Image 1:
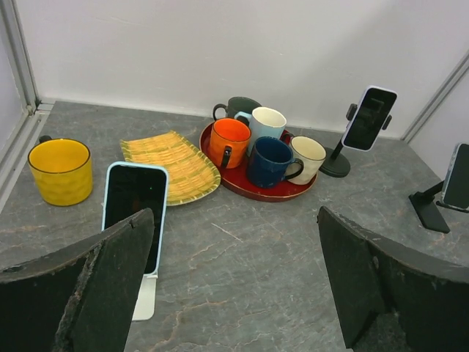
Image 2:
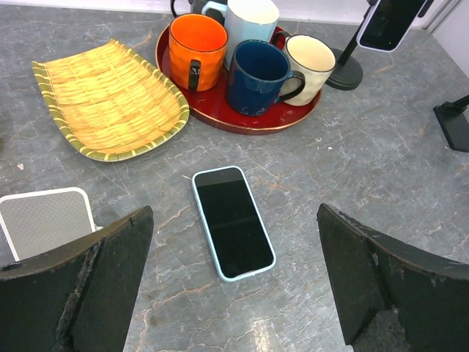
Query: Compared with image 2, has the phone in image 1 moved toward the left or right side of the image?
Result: right
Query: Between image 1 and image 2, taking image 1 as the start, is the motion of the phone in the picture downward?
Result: yes
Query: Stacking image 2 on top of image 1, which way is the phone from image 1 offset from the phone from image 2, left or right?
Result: right
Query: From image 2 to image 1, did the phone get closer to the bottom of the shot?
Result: no
